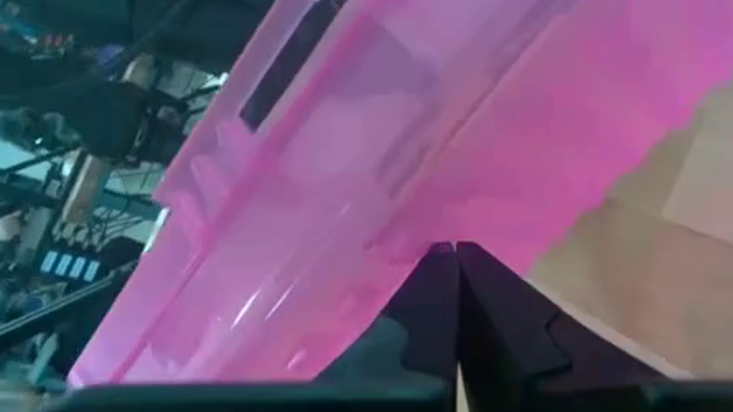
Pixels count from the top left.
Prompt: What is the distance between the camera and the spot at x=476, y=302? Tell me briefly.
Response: Roughly 8.1 centimeters.

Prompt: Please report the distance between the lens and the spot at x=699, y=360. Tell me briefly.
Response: Roughly 17.2 centimeters.

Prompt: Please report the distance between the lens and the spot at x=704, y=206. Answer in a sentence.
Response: The spot at x=704, y=206 sits about 18.6 centimeters away.

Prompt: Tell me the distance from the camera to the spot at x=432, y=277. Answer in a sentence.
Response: It's about 8.4 centimeters away.

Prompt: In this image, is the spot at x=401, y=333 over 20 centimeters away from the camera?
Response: No.

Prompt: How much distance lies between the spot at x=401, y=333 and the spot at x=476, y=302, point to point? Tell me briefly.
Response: Looks like 1.9 centimeters.

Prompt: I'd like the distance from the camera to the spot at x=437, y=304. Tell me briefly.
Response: 7.5 centimeters, roughly.

